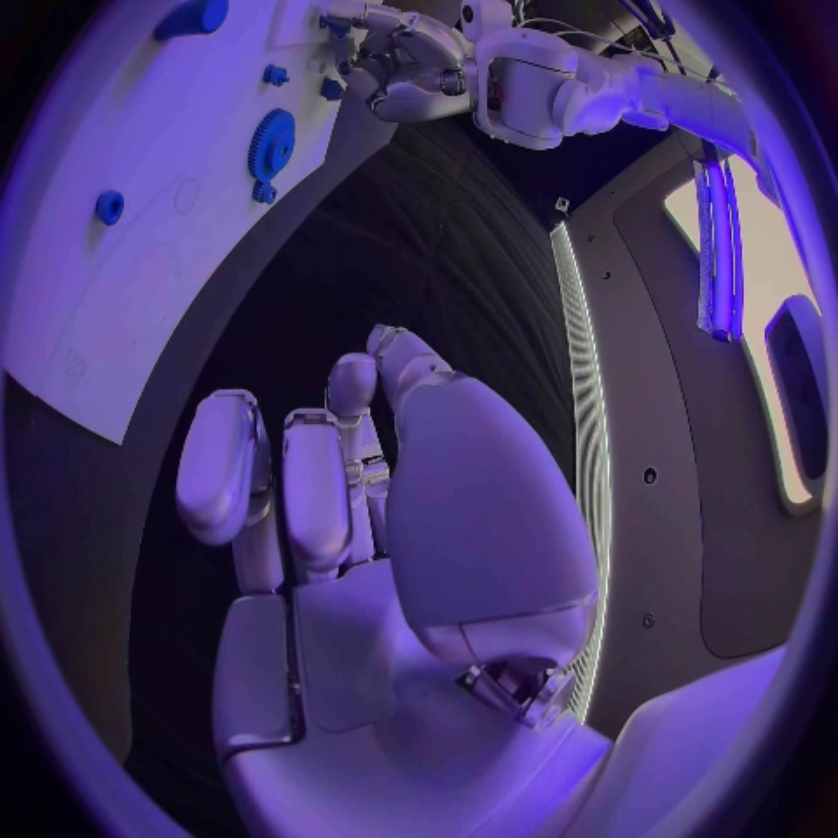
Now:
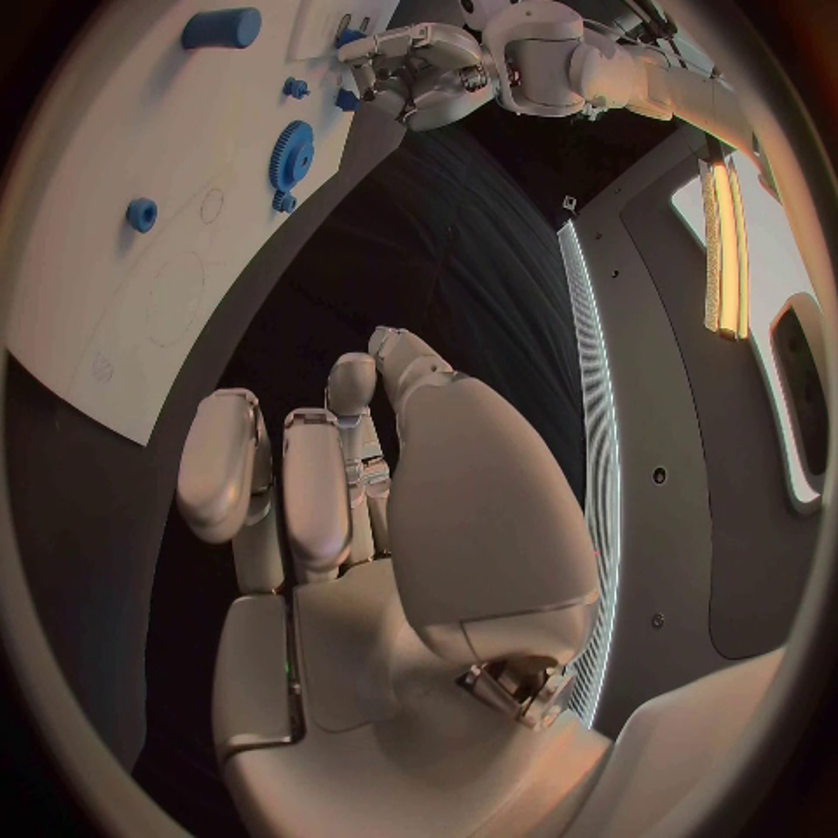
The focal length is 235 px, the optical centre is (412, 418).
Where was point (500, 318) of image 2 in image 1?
[490, 317]
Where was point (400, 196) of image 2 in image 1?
[391, 192]
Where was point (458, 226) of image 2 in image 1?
[449, 223]
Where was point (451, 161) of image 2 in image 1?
[444, 159]
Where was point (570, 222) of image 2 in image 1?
[562, 224]
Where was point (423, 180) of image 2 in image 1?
[415, 177]
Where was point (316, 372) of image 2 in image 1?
[304, 366]
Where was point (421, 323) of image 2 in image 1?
[412, 320]
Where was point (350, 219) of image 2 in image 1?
[339, 213]
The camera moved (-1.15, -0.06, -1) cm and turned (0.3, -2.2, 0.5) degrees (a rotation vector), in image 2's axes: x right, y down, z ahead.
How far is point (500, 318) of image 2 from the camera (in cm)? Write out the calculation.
Match in image 1: (490, 317)
Lens distortion: too large to triangulate
Depth ~ 107.3 cm
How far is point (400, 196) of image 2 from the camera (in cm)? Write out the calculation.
Match in image 1: (391, 192)
Lens distortion: small
Without the rotation = (391, 192) rotated by (-0.3, 2.2, -0.5) degrees = (398, 195)
Shift in x = 398 - 400 = -2 px, too small to triangulate
Depth ~ 89.2 cm
